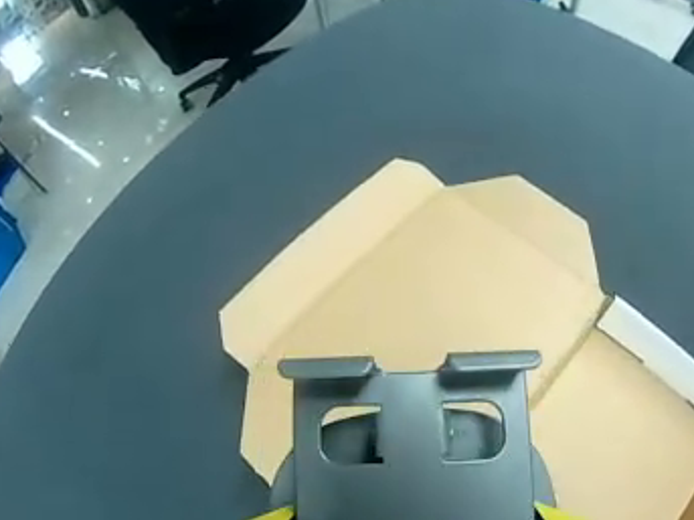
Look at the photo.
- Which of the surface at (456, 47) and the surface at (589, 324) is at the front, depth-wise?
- the surface at (589, 324)
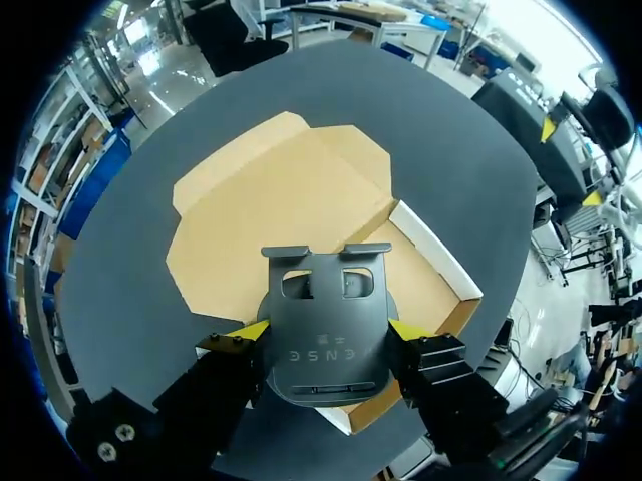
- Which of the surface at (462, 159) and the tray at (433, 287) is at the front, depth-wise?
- the tray at (433, 287)
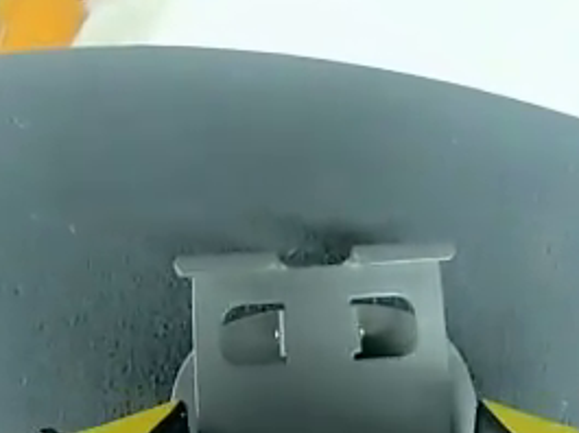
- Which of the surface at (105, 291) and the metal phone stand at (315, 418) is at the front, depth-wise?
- the metal phone stand at (315, 418)
